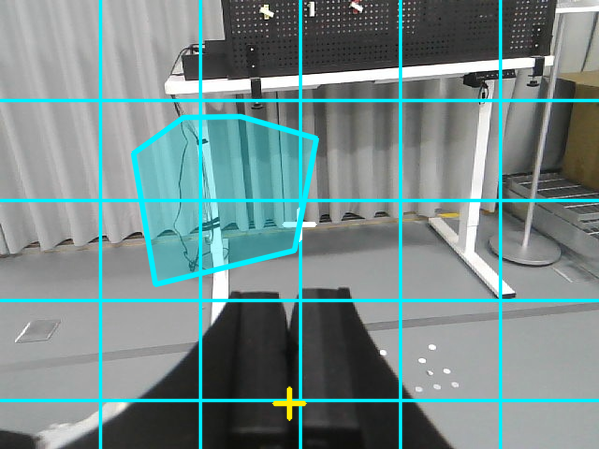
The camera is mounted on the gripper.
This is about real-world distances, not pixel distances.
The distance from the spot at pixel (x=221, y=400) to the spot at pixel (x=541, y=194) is 2.3 meters.
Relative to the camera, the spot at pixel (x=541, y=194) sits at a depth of 2.1 meters.
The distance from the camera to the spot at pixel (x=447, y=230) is 2.2 meters.
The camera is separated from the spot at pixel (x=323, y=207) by 2.3 meters.
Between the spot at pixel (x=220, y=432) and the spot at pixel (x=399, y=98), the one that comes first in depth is the spot at pixel (x=220, y=432).
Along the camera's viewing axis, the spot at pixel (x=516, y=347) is 1.5 meters out.
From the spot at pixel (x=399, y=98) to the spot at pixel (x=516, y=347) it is 1.1 meters.
